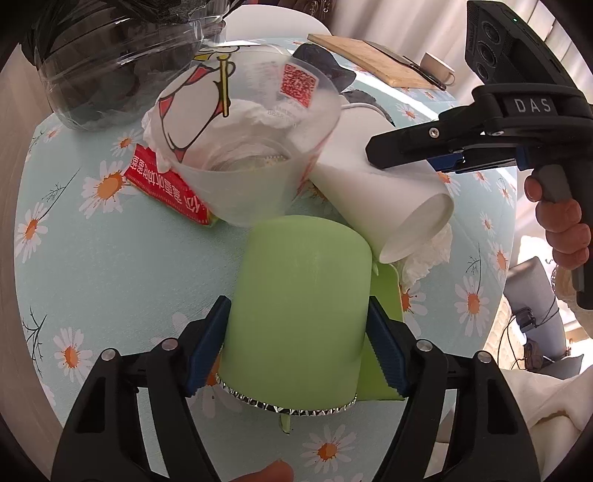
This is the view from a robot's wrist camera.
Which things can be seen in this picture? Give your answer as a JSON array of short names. ["green rounded object", "clear plastic cup", "white cup", "red wrapper", "floral tablecloth", "wooden board", "mug", "black gripper"]
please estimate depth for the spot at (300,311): Roughly 3.2 inches.
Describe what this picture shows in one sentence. A black gripper is positioned around a green rounded object on a table with a daisy-patterned cloth, with a clear plastic cup, a white cup and a red wrapper lying just beyond it.
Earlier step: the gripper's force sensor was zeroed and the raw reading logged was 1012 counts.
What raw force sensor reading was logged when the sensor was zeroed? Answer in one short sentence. The raw reading logged was 1012 counts.
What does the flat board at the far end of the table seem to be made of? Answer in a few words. Light brown wood
